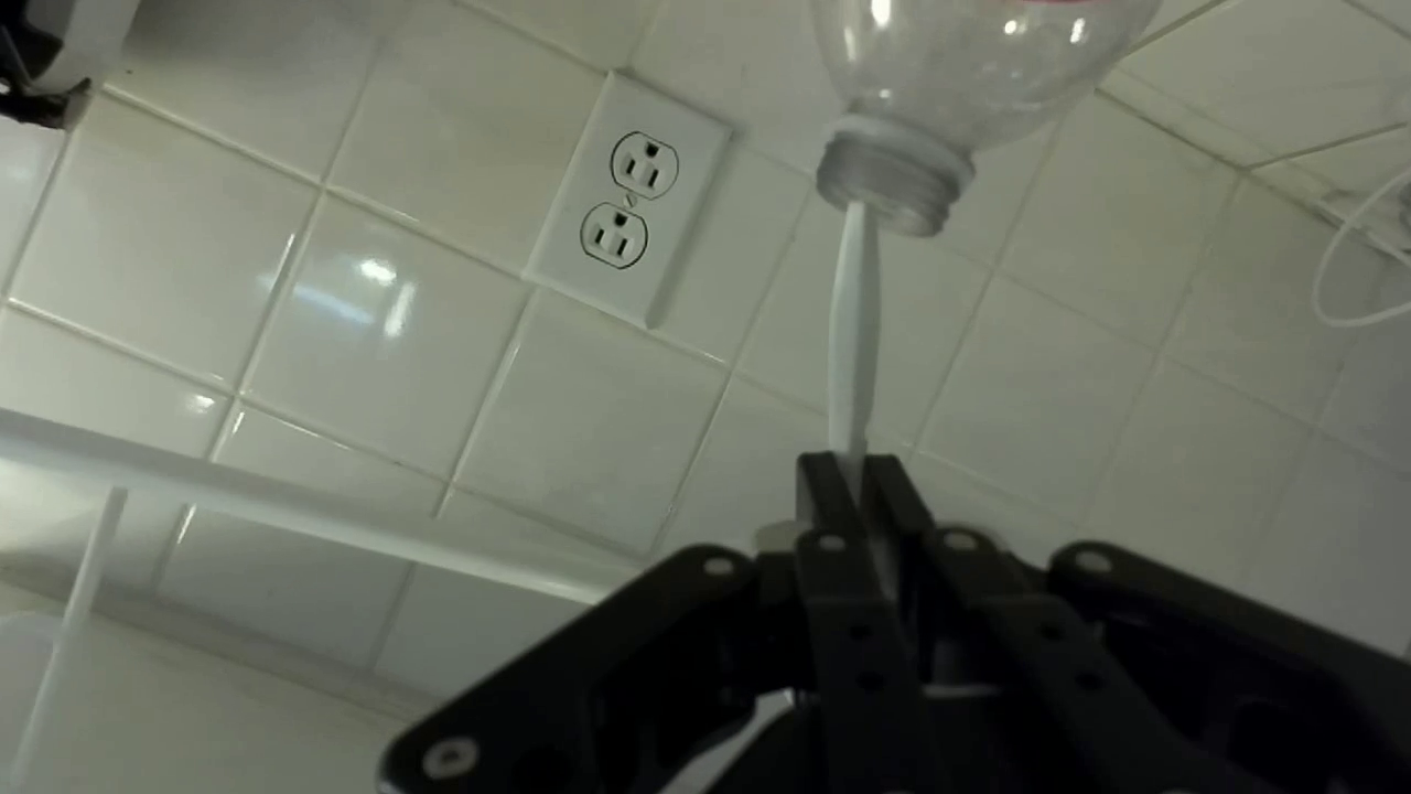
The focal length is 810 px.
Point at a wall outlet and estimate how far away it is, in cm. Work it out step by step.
Location: (648, 150)
Edge pixels: (586, 302), (673, 101)
Size in pixels = √((673 - 586)² + (302 - 101)²) = 219 px
Actual size ≈ 11.1 cm
Depth = focal length × actual size / size in pixels = 810 × 11.1 / 219 = 41.1 cm
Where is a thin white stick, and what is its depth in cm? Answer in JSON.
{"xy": [100, 538], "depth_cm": 39.8}
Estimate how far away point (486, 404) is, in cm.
41.4
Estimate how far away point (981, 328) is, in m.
0.445
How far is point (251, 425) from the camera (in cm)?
40.1
